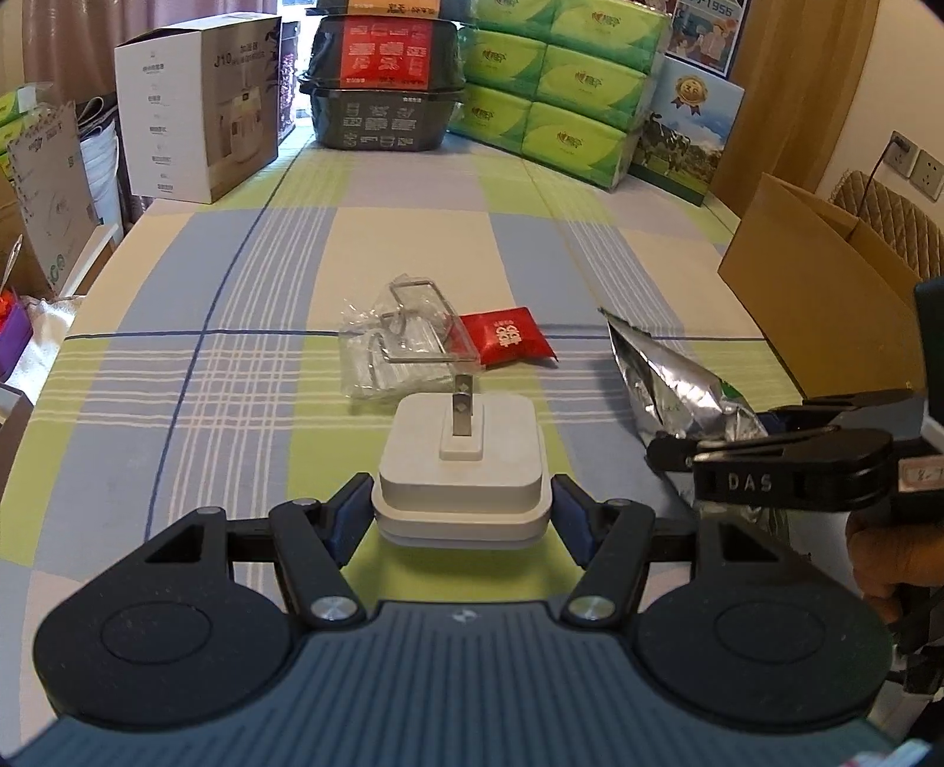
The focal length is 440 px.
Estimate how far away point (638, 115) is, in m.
0.457
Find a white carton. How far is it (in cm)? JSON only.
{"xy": [198, 107], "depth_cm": 28.9}
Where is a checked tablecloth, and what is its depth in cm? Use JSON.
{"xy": [236, 307], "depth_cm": 27.7}
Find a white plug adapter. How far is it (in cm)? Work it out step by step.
Position in the image: (462, 469)
Opposite edges: (379, 461), (547, 466)
Span in the image = sqrt((547 - 379)^2 + (466 - 461)^2) = 168 px
Real span: about 5.1 cm
Depth = focal length * real span / span in the image = 440 * 5.1 / 168 = 13.4 cm
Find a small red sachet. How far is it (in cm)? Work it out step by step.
Position in the image: (508, 343)
Opposite edges: (504, 309), (512, 363)
Span in the image = sqrt((512 - 504)^2 + (363 - 309)^2) = 55 px
Real span: about 3.6 cm
Depth = focal length * real span / span in the image = 440 * 3.6 / 55 = 28.8 cm
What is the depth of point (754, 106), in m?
0.593
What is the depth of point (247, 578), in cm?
16.0
